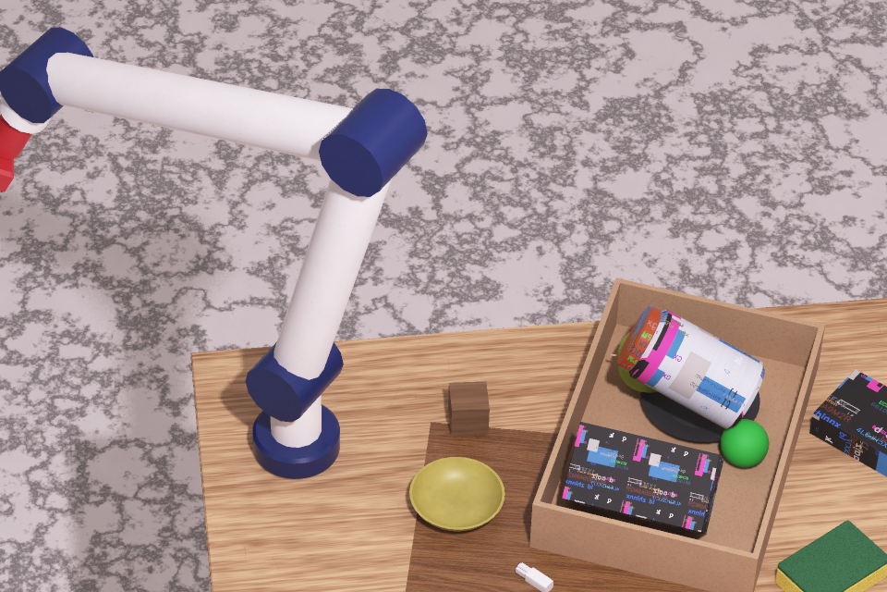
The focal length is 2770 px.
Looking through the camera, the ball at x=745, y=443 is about 10.6 ft away.
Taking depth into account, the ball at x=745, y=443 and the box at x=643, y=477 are 0.5 ft apart.
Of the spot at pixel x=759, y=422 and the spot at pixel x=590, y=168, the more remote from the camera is the spot at pixel x=590, y=168.
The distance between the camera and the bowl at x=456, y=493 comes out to 10.6 ft.
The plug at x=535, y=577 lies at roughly 10.3 ft from the camera.
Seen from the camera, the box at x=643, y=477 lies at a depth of 10.3 ft.
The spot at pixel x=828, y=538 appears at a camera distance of 10.3 ft.
